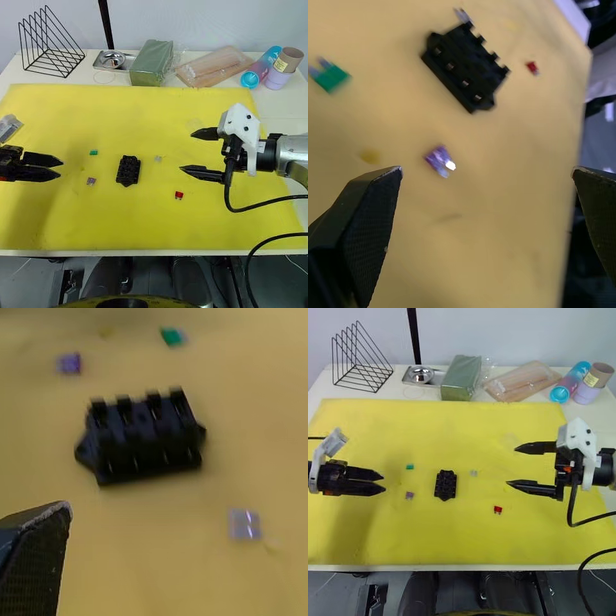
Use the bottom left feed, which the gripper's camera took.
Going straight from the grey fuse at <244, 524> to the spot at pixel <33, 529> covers 6.6 inches.
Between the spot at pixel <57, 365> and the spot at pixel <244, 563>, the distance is 7.8 inches.
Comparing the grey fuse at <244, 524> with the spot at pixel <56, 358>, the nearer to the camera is the grey fuse at <244, 524>.
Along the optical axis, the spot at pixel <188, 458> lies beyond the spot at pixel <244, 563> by 1.4 inches.
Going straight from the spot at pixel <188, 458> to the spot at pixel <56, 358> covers 5.3 inches.
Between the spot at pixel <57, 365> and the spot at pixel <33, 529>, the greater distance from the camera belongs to the spot at pixel <57, 365>.
